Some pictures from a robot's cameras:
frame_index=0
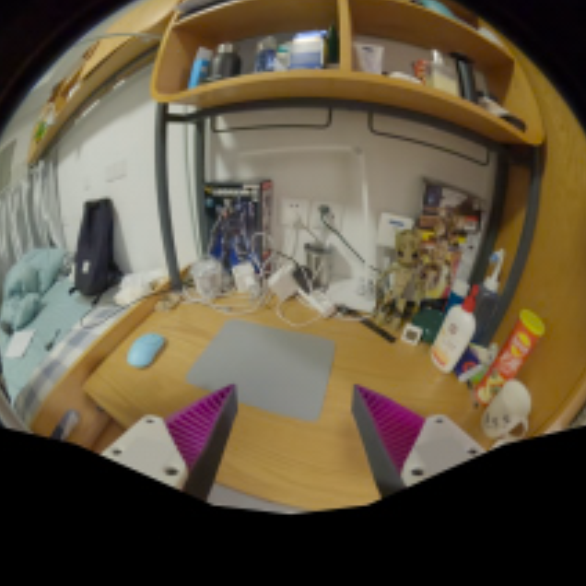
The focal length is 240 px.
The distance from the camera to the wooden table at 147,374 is 41.3cm.
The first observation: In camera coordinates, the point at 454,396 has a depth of 38.1cm.
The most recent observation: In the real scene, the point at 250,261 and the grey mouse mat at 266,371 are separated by 37.2cm, point to point.
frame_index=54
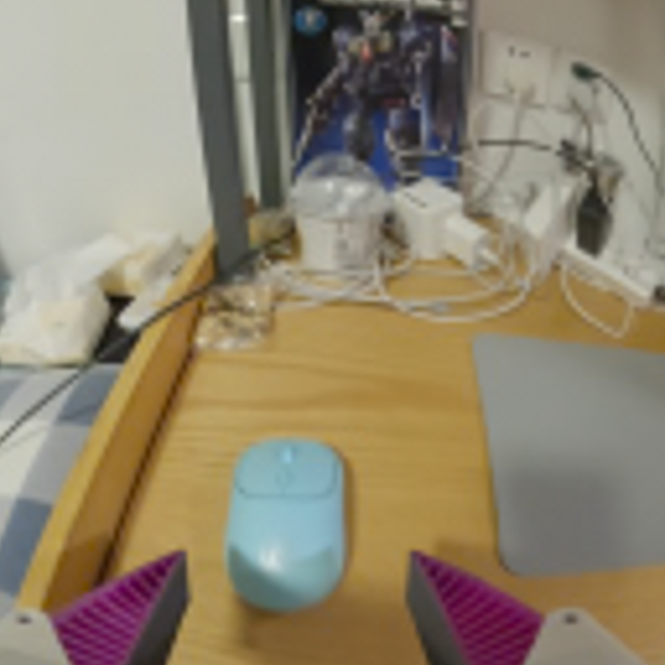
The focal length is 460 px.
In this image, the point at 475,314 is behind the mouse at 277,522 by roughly 18.3cm.
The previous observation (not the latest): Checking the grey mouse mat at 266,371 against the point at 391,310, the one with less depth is the grey mouse mat at 266,371.
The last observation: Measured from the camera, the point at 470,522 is 25.2cm away.
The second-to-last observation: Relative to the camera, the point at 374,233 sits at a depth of 64.6cm.
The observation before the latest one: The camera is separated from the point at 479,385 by 37.1cm.
